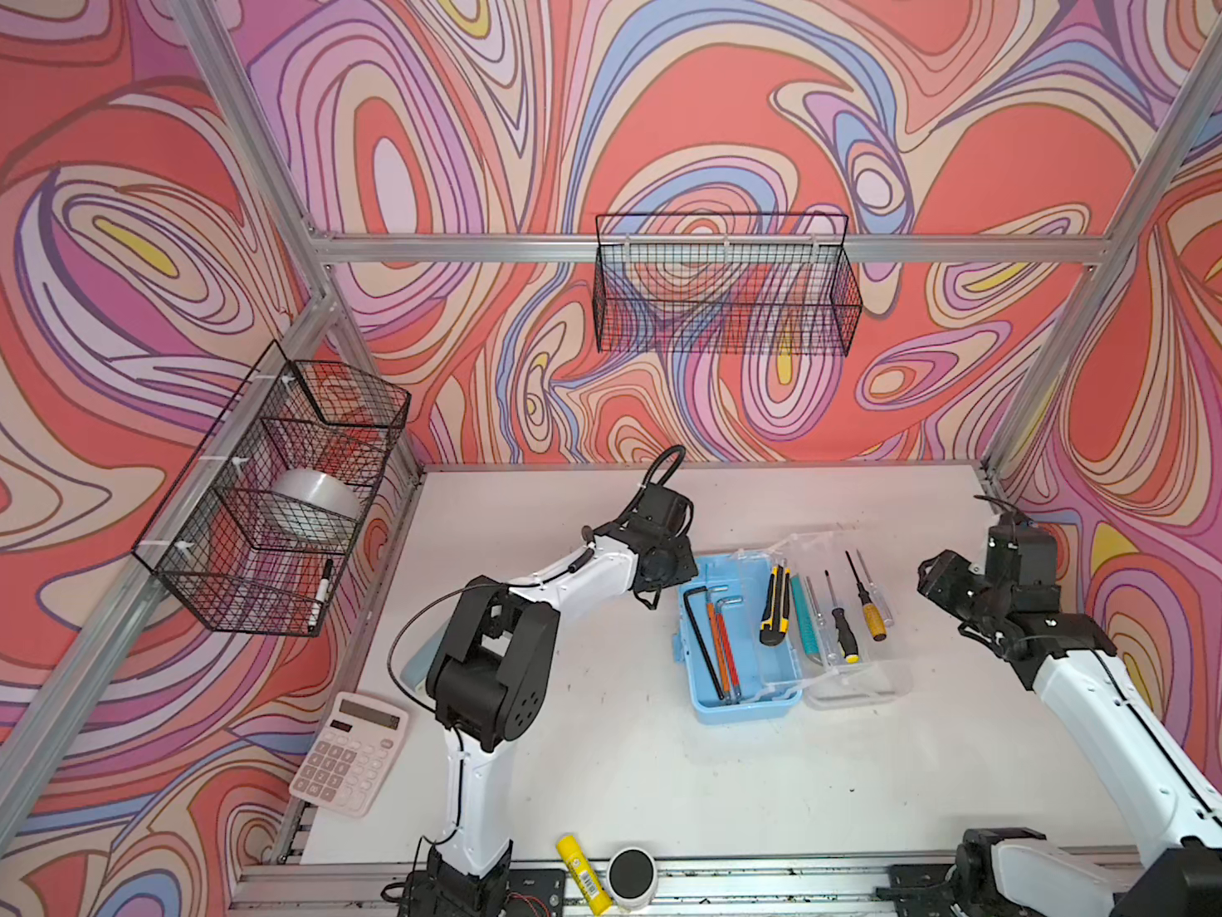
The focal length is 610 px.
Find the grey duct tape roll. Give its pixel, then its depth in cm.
(319, 487), 75.5 cm
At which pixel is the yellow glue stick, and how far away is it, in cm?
(599, 899), 73.2 cm
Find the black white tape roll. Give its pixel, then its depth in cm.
(631, 871), 72.4 cm
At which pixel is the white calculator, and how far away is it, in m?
(352, 741), 0.858 m
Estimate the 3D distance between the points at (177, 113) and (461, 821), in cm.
85.0
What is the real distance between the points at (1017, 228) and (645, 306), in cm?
58.6
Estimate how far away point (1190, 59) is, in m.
0.76
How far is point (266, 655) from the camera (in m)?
0.84
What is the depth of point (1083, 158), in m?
0.85
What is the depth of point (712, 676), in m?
0.94
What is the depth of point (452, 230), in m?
0.92
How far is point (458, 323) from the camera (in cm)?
104.0
